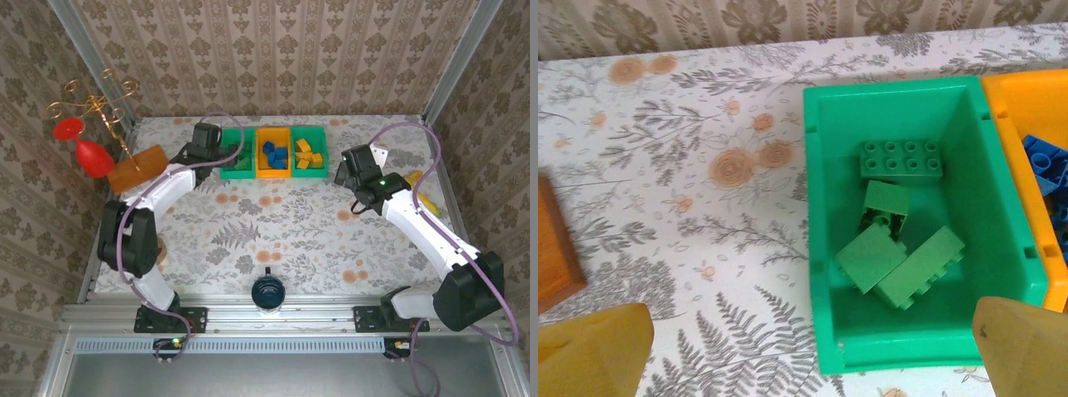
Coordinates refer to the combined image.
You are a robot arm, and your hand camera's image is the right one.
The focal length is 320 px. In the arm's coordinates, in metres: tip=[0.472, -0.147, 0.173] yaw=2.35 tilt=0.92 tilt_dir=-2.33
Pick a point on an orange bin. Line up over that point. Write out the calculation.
Orange bin: at (1027, 95)
Where the gripper would land: (818, 337)
Offset right in the picture ≈ 0.149 m
Offset up in the picture ≈ 0.152 m
Picture right, in the arm's axes = (cos(yaw), sin(yaw)) = (cos(2.35), sin(2.35)) = (-0.703, 0.711)
Picture up, in the arm's axes = (-sin(yaw), cos(yaw)) = (-0.711, -0.703)
Move = offset right × picture right + offset up × picture up = 0.149 × (-0.703, 0.711) + 0.152 × (-0.711, -0.703) = (-0.213, -0.001) m
Goal = tip + move = (0.472, -0.147) + (-0.213, -0.001) = (0.259, -0.148) m
Distance to move = √((-0.213)² + (-0.001)²) = 0.213 m
Lined up to begin with (within 0.02 m)? 0.213 ≥ 0.02, so no
